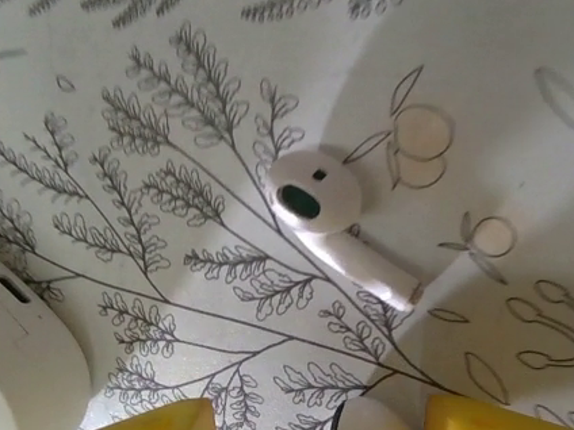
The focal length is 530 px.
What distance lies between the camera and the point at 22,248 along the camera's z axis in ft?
0.390

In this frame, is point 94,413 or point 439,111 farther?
point 94,413

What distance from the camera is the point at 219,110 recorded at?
9.5 centimetres

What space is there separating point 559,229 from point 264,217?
0.050 m

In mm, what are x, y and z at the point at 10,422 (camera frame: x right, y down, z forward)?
(-50, 38, 97)

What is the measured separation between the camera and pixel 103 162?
0.106 meters

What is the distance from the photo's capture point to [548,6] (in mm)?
74

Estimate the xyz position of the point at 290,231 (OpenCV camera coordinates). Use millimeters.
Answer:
(1, 3, 96)

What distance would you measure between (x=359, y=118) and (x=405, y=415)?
55 mm

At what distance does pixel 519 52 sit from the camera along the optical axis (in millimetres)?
77

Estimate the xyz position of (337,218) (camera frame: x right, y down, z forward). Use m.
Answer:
(0.008, 0.001, 0.078)

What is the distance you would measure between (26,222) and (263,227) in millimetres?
55

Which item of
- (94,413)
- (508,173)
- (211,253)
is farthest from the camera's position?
(94,413)

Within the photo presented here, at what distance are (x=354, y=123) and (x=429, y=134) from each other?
0.041ft

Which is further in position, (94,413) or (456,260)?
(94,413)

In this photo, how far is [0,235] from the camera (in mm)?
120

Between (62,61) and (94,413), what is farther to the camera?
(94,413)

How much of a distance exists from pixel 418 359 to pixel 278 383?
0.029 metres

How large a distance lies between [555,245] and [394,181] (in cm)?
2.7

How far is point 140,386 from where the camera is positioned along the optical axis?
0.384 ft

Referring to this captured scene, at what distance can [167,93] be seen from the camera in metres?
0.098

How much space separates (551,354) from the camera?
85 millimetres

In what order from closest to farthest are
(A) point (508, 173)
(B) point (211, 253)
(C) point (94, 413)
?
(A) point (508, 173) < (B) point (211, 253) < (C) point (94, 413)
